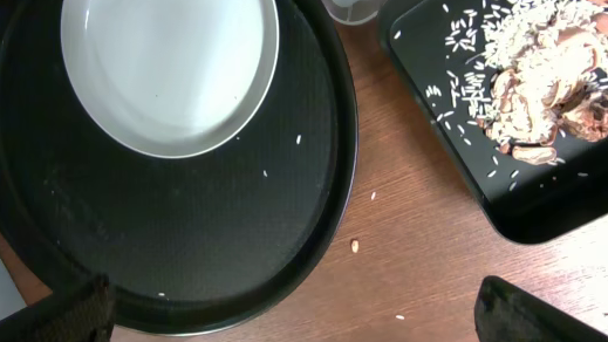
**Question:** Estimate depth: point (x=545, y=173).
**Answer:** 27.2 cm

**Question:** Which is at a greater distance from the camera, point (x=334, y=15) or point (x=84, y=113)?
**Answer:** point (x=84, y=113)

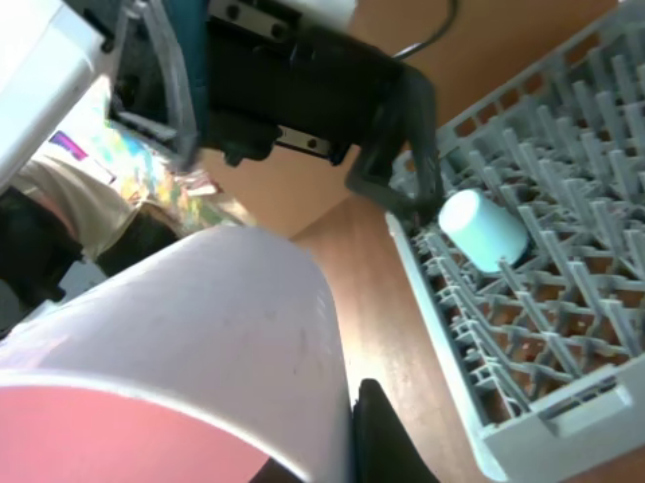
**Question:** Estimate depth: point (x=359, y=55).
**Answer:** 19.6 cm

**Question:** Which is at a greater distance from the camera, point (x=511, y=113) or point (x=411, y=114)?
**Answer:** point (x=511, y=113)

